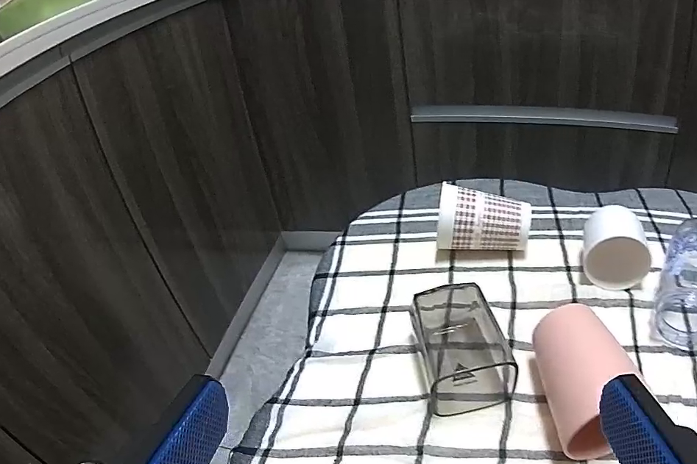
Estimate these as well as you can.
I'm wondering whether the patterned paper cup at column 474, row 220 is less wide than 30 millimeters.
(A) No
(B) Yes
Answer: (A) No
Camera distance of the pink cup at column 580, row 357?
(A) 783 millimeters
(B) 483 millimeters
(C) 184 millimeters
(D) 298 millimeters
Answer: (D) 298 millimeters
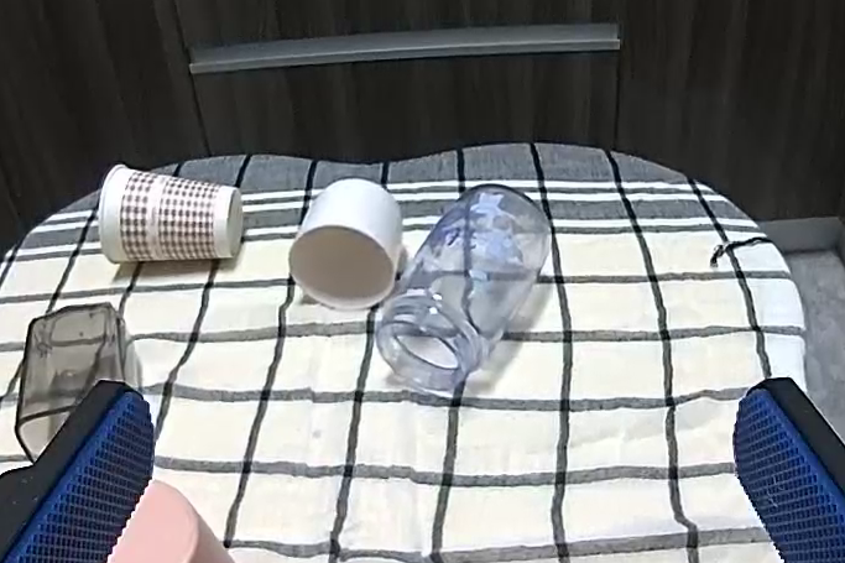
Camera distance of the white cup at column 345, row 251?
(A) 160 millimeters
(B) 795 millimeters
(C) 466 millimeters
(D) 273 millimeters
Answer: (C) 466 millimeters
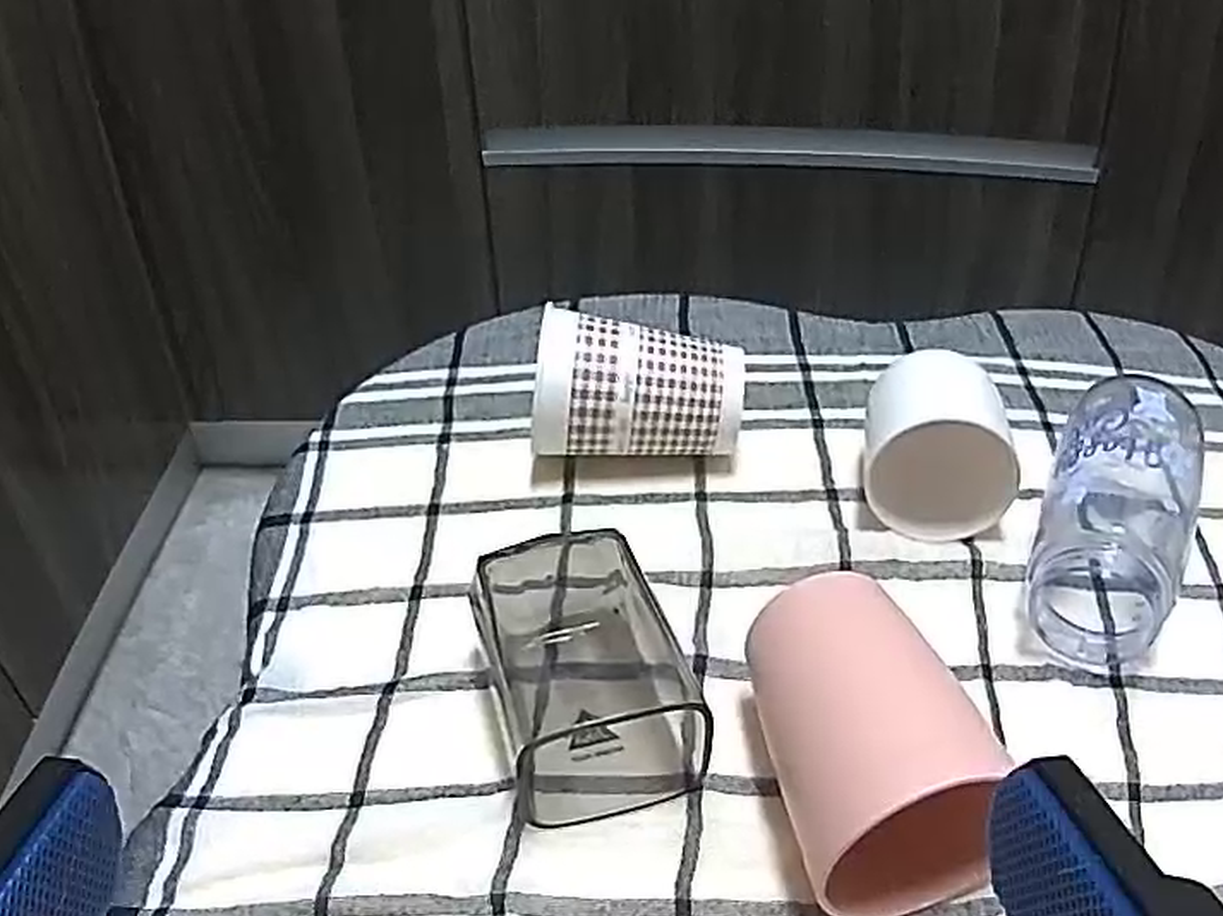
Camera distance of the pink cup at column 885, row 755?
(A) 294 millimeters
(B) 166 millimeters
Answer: (A) 294 millimeters
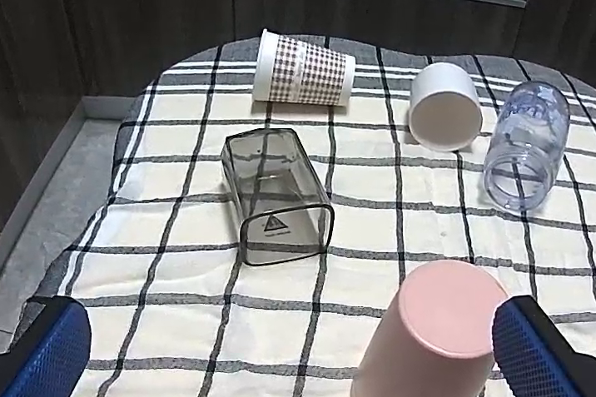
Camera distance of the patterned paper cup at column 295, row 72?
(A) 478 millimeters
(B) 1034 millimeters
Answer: (A) 478 millimeters
